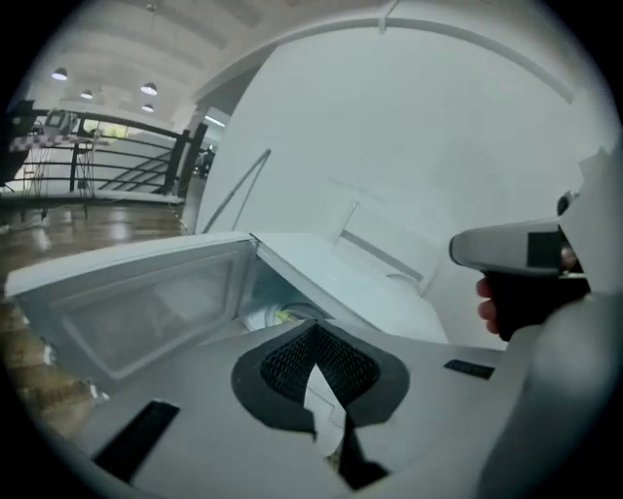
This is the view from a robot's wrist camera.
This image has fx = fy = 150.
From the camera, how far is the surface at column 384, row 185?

around 44.8 centimetres

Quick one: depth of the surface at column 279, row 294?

around 44.6 centimetres

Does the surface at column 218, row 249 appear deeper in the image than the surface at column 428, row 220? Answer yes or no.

no

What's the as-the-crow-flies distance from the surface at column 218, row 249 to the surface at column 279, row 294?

around 28.9 centimetres

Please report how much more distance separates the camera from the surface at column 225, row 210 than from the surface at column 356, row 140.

around 42.9 centimetres

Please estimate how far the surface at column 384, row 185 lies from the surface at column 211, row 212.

around 119.0 centimetres

